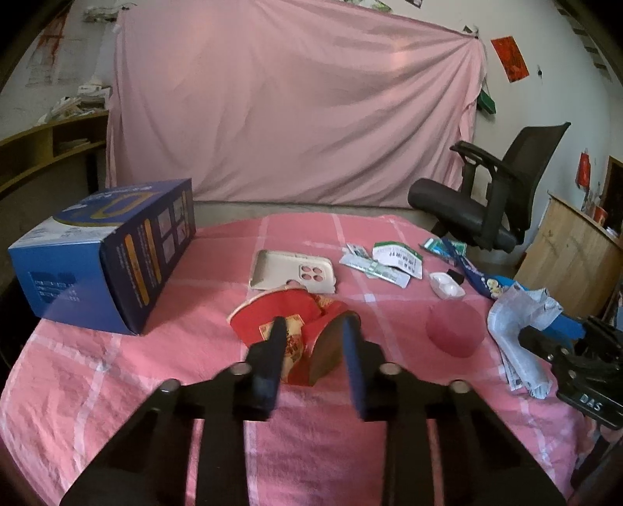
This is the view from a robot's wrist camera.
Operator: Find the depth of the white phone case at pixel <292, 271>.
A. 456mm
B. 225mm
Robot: B.
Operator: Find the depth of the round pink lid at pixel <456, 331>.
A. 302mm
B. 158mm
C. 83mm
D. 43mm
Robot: B.
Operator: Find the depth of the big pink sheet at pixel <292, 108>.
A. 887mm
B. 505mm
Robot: A.
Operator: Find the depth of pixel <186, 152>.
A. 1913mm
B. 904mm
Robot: B.
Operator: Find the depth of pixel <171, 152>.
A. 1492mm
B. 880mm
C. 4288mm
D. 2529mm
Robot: B.
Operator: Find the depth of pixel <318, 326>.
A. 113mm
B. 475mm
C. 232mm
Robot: A.
